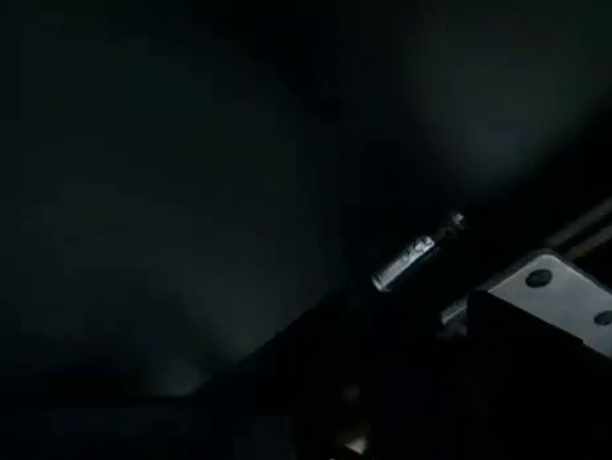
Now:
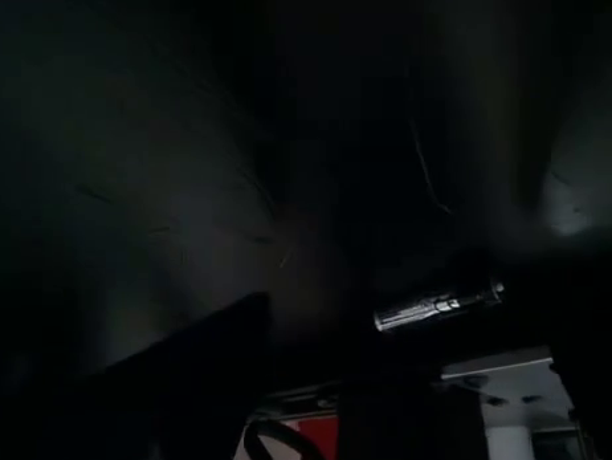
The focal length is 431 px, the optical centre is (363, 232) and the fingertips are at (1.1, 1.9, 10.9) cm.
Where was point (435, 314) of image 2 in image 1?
[417, 258]
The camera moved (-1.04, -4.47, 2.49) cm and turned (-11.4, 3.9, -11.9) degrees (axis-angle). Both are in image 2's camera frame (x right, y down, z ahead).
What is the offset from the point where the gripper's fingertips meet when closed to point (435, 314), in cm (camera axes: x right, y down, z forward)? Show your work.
Same point in image 1: (417, 258)
Lens distortion: small
Corrected for the turn = (417, 258) rotated by (11.4, -3.9, 11.9) degrees = (390, 180)
Disparity in y = 180 - 314 = -134 px
Pixels from centre = 180 - 232 = -52 px
Depth = (focal length * move down - pixels from centre * move ahead) / disparity = (431 * (-4.47) - (-52) * 2.49) / (-134) = (-1926.57 - (-129.48)) / (-134) = -1797.09 / (-134) = 13.4 cm
Right of the camera = (x - centre x) * depth / focal length = (435 - 363) * 13.4 / 431 = 2.2 cm
Down from the camera = (y - centre y) * depth / focal length = (314 - 232) * 13.4 / 431 = 2.5 cm
From the fingertips = (right, down, depth) - fingertips = (2.2, 2.5, 13.4) - (1.1, 1.9, 10.9) = (1.1, 0.6, 2.5) cm
Between the fingers? no
